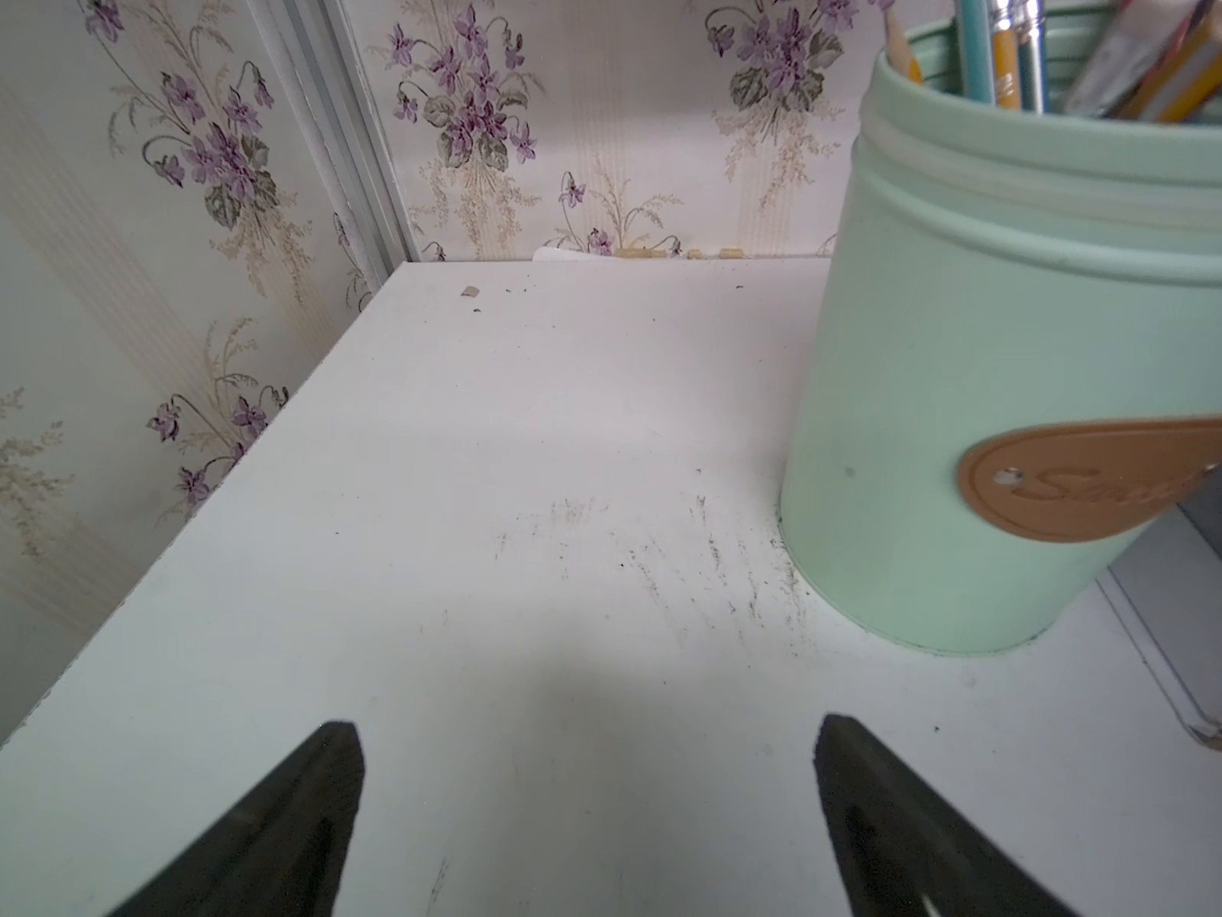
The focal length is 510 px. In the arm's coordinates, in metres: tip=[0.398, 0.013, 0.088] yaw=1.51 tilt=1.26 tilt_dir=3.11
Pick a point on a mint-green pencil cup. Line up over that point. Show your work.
Mint-green pencil cup: pixel (1075, 272)
Where the gripper would land: (617, 844)
Offset right in the image ≈ 0.095 m
Offset up in the image ≈ 0.058 m
Image right, in the arm's axes = (cos(yaw), sin(yaw)) = (cos(1.51), sin(1.51)) = (0.061, 0.998)
Image up, in the arm's axes = (-sin(yaw), cos(yaw)) = (-0.998, 0.061)
Move = offset right · image right + offset up · image up = 0.095 · (0.061, 0.998) + 0.058 · (-0.998, 0.061) = (-0.052, 0.098) m
Target = tip + move = (0.398, 0.013) + (-0.052, 0.098) = (0.346, 0.111) m
Distance to move = √((-0.052)² + 0.098²) = 0.111 m
Lined up before moving (within 0.02 m)? 0.111 ≥ 0.02, so no
